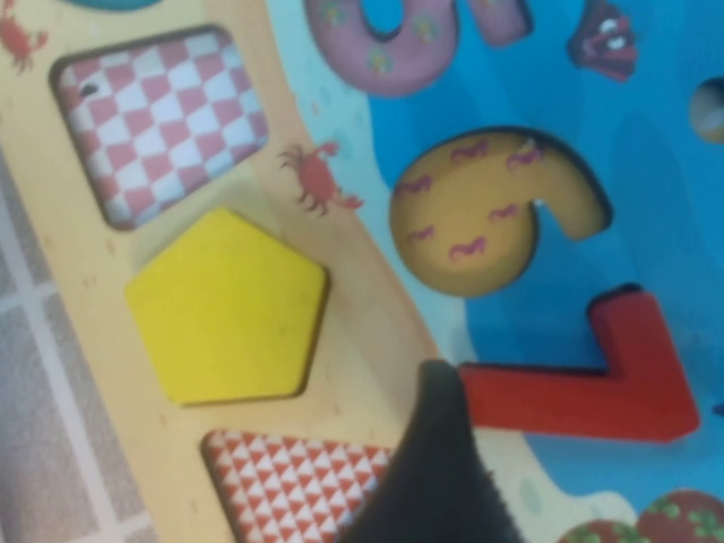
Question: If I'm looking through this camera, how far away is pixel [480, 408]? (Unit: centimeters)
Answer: Approx. 12.4 centimeters

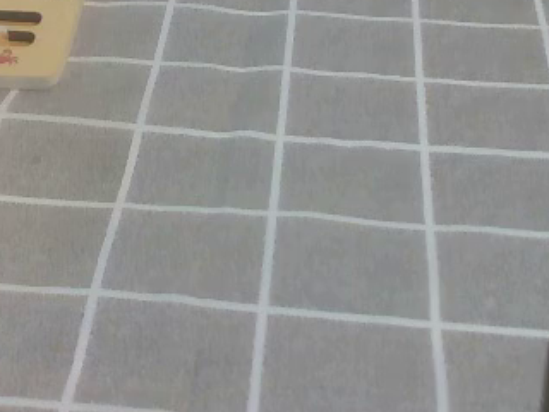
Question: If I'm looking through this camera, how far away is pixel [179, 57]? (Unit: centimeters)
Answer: Approx. 38.7 centimeters

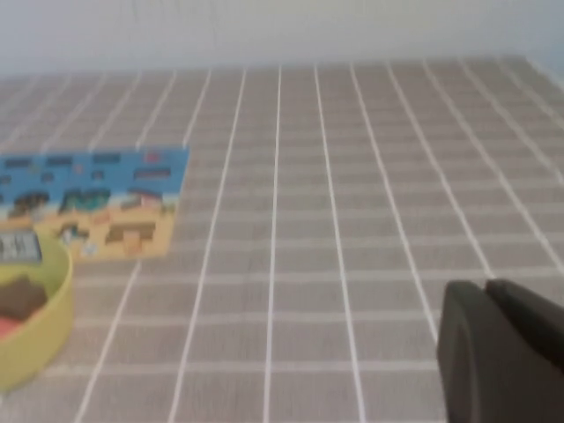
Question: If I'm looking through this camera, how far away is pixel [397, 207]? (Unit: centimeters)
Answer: Approx. 42.9 centimeters

